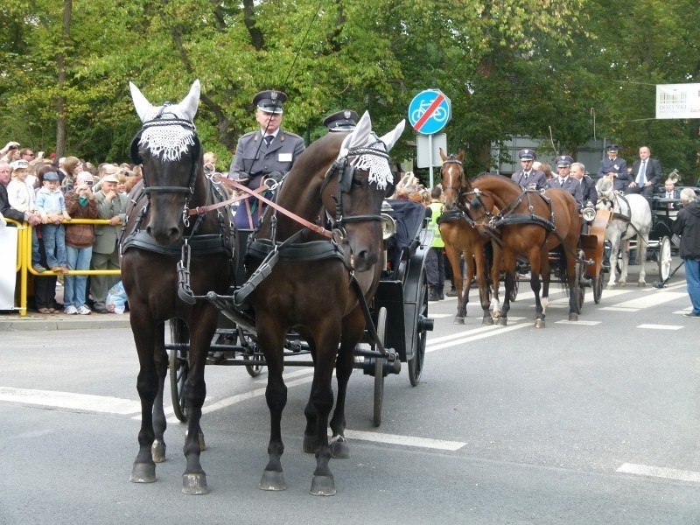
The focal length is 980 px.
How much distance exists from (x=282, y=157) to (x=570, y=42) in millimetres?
25536

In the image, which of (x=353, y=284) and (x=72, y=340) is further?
(x=72, y=340)

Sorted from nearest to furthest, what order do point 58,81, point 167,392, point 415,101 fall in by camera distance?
point 167,392 → point 415,101 → point 58,81

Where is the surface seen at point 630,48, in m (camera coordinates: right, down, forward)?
(10.97, -8.37, 38.44)

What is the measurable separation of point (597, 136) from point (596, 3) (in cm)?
615

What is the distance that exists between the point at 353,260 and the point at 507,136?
2631 centimetres

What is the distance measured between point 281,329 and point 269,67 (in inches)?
711

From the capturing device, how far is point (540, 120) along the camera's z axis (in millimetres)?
31438

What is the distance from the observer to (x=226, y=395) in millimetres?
8547

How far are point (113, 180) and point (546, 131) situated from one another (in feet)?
66.8

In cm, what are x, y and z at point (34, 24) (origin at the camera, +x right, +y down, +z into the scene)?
(-1104, -835, 3441)

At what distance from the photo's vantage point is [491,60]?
31297 millimetres

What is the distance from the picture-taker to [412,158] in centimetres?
2958

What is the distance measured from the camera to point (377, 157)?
5.45 metres

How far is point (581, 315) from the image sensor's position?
50.3 ft

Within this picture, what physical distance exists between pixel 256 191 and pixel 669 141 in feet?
111

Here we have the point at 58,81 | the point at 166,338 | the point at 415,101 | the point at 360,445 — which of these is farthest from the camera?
the point at 58,81

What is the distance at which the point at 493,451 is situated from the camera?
22.4 feet

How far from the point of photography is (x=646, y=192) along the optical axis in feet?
74.7

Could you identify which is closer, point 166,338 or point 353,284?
point 353,284

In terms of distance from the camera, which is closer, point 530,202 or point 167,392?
point 167,392

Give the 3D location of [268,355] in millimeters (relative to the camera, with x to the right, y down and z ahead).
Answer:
(-490, 559, 5891)

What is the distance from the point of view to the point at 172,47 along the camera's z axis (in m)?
23.8
